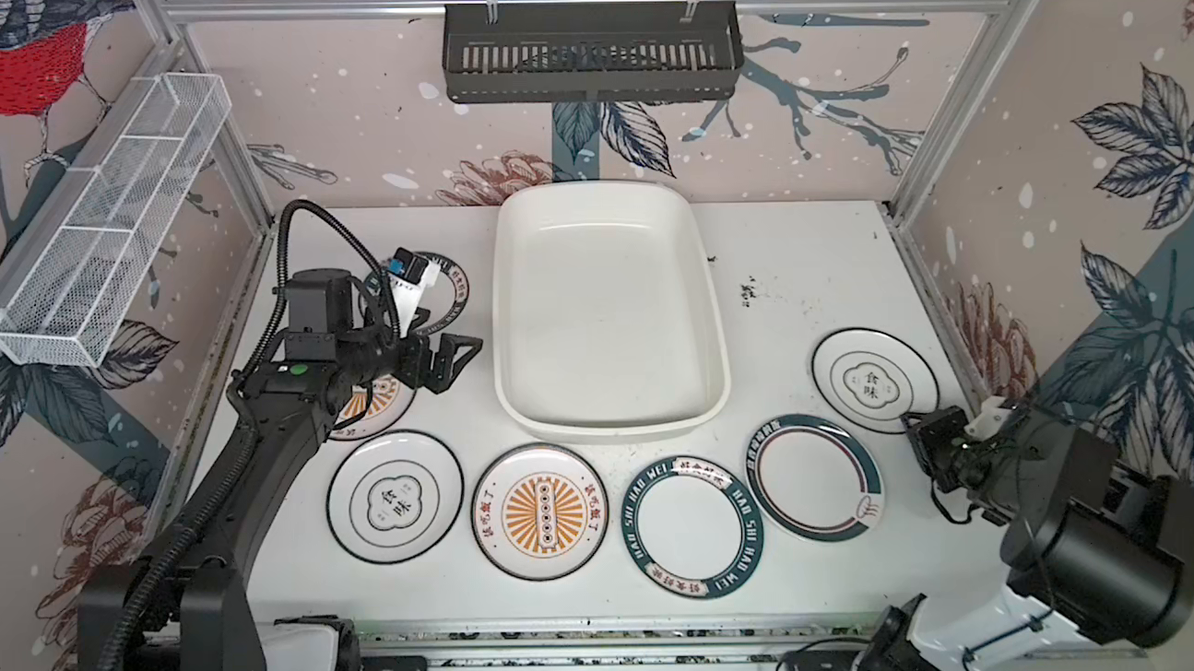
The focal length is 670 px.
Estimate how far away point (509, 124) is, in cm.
114.8
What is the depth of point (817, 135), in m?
1.16
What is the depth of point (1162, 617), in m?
0.44
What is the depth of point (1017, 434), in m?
0.74
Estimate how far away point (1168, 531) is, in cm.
46.5
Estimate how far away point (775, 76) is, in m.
1.08
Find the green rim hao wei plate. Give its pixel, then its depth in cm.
(692, 525), 86.4 cm
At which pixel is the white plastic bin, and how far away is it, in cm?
(609, 327), 105.8 cm
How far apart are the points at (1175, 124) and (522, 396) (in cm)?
81.5
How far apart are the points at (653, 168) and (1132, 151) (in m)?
0.66
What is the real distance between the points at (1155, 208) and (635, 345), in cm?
63.3
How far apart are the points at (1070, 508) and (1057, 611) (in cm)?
8.1
